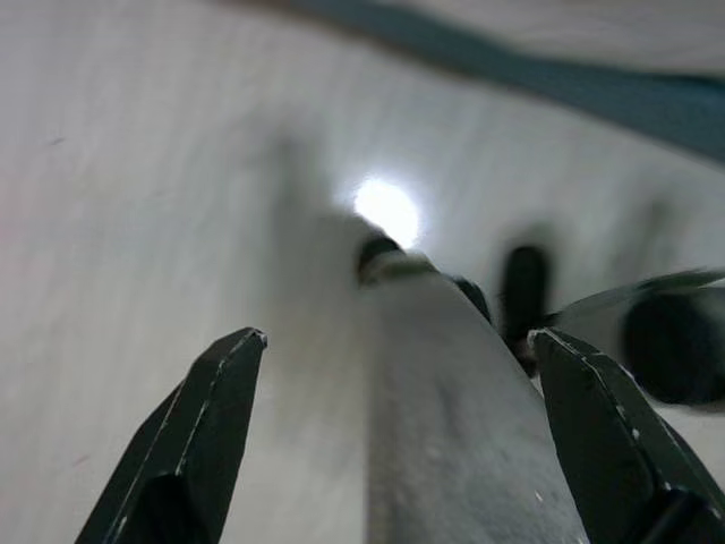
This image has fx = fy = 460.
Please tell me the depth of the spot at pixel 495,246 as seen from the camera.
61.4 centimeters
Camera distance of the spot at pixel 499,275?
61.7 centimeters
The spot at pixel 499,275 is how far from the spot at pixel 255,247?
32.6 centimeters
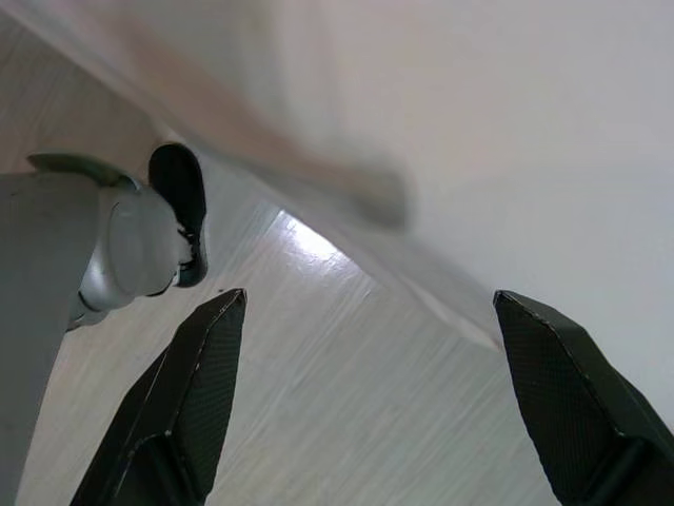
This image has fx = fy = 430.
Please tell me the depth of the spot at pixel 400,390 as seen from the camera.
70.6 centimeters
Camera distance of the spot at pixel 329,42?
12.1 centimeters
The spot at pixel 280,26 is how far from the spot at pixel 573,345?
10.9 centimeters
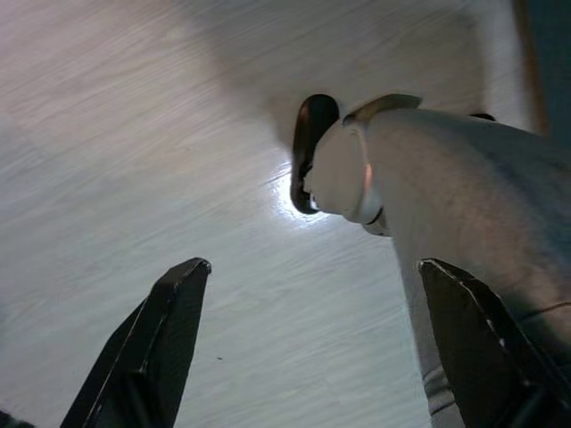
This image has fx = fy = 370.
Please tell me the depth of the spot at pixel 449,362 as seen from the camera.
9.1 centimeters
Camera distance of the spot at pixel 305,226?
61.7 centimeters
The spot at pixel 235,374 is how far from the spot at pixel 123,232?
33.0 centimeters
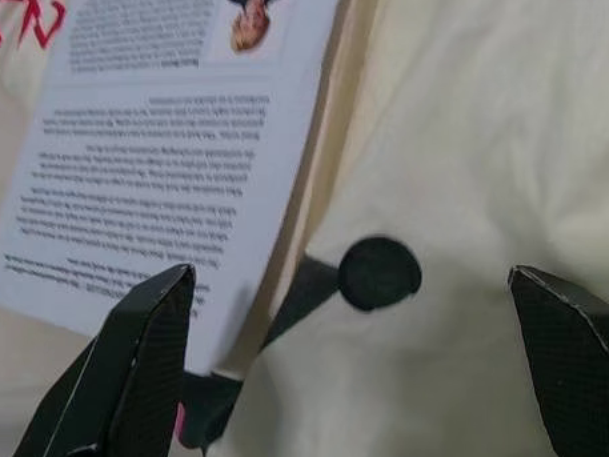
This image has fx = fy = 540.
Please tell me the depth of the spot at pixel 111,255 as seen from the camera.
17.9 centimeters
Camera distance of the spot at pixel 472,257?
11.9 centimeters
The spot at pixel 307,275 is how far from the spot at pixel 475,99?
6.0 centimeters
